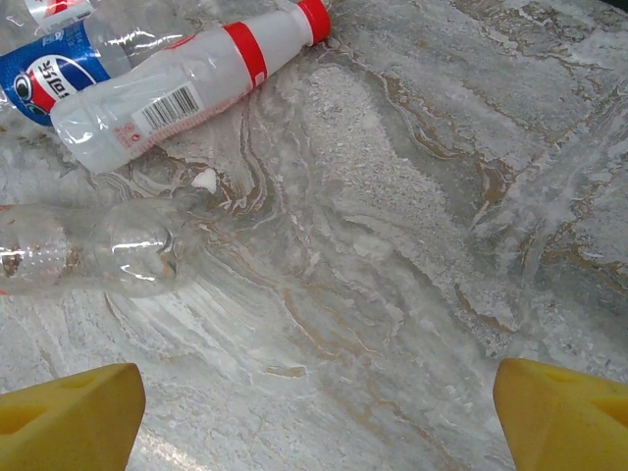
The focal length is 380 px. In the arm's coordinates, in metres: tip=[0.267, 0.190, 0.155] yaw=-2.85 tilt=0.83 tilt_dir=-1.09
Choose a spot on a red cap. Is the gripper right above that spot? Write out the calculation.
Red cap: pixel (315, 20)
Where the gripper would land: (369, 381)
Gap right in the picture ≈ -0.018 m
Gap up in the picture ≈ 0.247 m
Picture right, in the arm's axes = (cos(yaw), sin(yaw)) = (cos(-2.85), sin(-2.85)) = (-0.958, -0.287)
Picture up, in the arm's axes = (-sin(yaw), cos(yaw)) = (0.287, -0.958)
Move = gap right × picture right + gap up × picture up = -0.018 × (-0.958, -0.287) + 0.247 × (0.287, -0.958) = (0.088, -0.231) m
Target = tip + move = (0.267, 0.190) + (0.088, -0.231) = (0.355, -0.041) m
Distance to move = √(0.088² + (-0.231)²) = 0.247 m
Lined up (within 0.02 m)? 0.247 ≥ 0.02, so no
